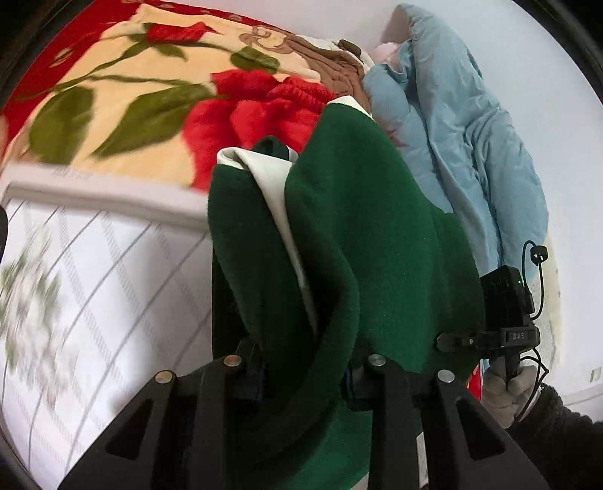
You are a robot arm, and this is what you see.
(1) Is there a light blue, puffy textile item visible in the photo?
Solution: Yes, a light blue, puffy textile item is visible.
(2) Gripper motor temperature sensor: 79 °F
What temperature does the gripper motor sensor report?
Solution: The gripper motor sensor reports a temperature of 79 °F.
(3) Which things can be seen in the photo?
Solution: The photo shows a dark green cloth item with white edging, a floral blanket, a light blue puffy textile, a white patterned surface, and black gripper parts.
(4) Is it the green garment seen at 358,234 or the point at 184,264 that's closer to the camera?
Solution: the green garment seen at 358,234
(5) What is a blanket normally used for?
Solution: Keeping a person warm
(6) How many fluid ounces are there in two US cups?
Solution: There are 16 US fluid ounces in two US cups.
